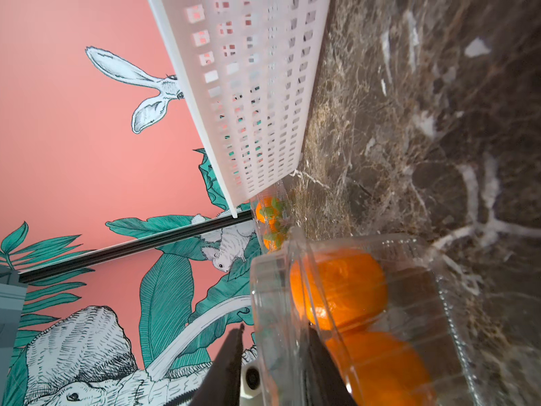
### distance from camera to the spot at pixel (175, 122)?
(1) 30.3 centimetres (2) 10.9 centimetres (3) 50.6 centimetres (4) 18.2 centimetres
(3) 50.6 centimetres

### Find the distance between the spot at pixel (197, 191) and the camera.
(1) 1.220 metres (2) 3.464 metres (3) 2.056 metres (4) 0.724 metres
(4) 0.724 metres

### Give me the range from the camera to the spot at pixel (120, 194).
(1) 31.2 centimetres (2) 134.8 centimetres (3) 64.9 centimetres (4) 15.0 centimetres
(3) 64.9 centimetres

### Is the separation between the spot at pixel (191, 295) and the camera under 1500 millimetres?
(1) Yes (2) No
(1) Yes

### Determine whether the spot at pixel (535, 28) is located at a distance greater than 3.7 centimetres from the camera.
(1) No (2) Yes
(2) Yes

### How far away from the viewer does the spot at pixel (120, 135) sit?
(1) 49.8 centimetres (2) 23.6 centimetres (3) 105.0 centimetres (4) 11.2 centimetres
(1) 49.8 centimetres

